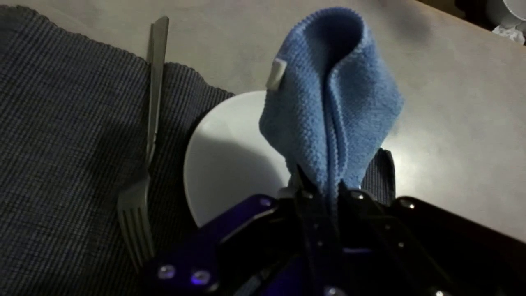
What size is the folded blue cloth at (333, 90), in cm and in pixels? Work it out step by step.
Physical size ≈ 7.7 cm
Edges: (289, 171), (368, 29)
Apparent size = √((368 − 289)² + (171 − 29)²) = 162 px
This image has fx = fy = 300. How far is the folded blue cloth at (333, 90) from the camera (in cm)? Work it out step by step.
Distance = focal length × physical size ÷ apparent size = 300 × 7.7 ÷ 162 = 14.3 cm
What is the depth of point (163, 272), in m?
0.083
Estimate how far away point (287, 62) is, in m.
0.140
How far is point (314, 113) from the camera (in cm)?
13.5
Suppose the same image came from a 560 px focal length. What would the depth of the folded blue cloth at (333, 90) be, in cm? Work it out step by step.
Distance = focal length × physical size ÷ apparent size = 560 × 7.7 ÷ 162 = 26.6 cm
